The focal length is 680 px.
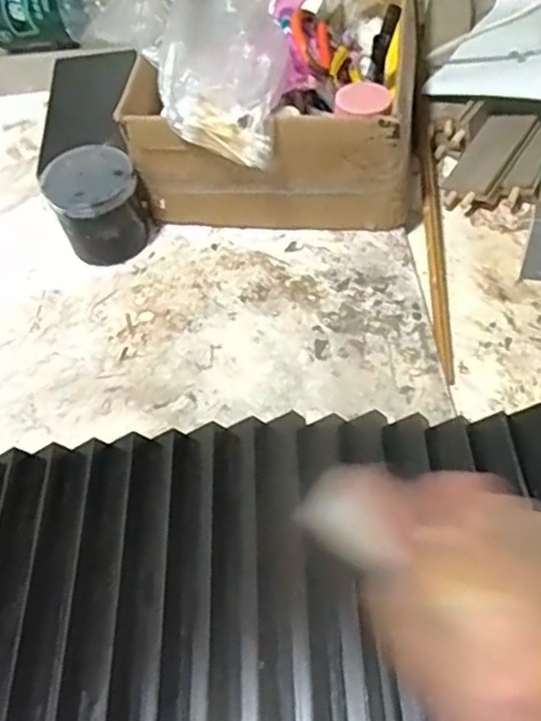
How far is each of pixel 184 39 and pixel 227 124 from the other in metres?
0.100

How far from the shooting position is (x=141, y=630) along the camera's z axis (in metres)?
0.399

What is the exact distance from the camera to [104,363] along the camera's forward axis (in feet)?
1.964

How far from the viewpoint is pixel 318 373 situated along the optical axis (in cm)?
56.9

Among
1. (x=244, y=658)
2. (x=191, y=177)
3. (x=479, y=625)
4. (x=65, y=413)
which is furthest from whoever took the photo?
(x=191, y=177)

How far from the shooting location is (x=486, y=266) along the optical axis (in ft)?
2.099

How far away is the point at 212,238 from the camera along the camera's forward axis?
2.227 feet

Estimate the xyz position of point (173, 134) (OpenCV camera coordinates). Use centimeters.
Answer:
(-8.4, -19.7, 60.2)

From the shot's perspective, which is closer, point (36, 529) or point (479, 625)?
point (479, 625)

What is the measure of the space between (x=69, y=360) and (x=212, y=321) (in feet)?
0.426

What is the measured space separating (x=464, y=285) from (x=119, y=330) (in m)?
0.318

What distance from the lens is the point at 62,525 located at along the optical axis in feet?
1.450

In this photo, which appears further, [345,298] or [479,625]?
[345,298]

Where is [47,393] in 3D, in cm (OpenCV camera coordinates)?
(-18.9, 2.8, 58.7)

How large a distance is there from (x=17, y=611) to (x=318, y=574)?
18.2cm

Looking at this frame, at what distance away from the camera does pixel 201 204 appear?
67.2 centimetres

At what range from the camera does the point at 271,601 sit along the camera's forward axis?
0.404m

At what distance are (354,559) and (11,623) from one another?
21.9 centimetres

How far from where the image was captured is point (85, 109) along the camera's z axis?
0.794 meters

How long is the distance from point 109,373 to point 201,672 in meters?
0.282

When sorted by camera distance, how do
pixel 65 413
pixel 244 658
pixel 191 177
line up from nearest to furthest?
pixel 244 658
pixel 65 413
pixel 191 177

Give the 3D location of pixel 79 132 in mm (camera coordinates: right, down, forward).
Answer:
(-214, -256, 779)
